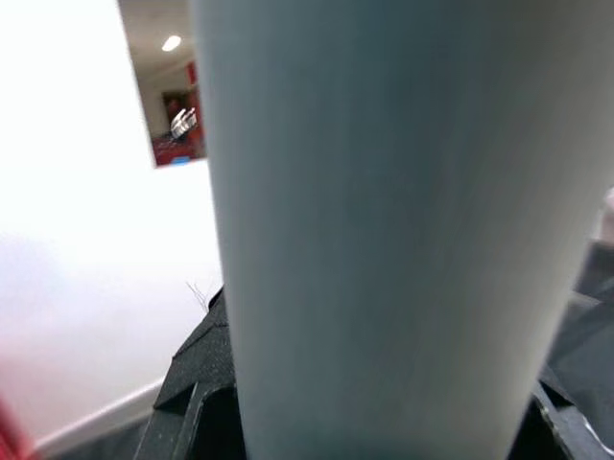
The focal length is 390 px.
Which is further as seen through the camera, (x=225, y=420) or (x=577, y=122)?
(x=225, y=420)

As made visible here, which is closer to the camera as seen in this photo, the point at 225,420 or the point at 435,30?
the point at 435,30

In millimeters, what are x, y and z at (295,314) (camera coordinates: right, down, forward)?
(-1, 12, 54)

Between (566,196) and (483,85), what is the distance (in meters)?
0.018

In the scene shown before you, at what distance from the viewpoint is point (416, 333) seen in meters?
0.052

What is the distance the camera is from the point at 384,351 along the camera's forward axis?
5.3cm

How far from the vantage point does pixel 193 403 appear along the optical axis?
0.206ft

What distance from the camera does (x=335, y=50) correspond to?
41mm

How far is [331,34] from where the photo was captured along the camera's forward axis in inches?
1.61

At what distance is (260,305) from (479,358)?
3.2cm

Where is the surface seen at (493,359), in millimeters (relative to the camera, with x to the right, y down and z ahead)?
(27, 19, 56)

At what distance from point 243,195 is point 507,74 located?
34 mm

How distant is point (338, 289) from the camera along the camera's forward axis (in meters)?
0.050

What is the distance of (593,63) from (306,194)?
0.034 m

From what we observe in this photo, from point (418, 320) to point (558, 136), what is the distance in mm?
27

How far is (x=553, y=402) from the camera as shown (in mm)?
67

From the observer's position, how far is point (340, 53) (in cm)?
4.1

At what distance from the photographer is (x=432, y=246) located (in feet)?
0.151

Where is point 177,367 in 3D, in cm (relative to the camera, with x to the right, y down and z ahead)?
(-2.3, 2.5, 7.0)
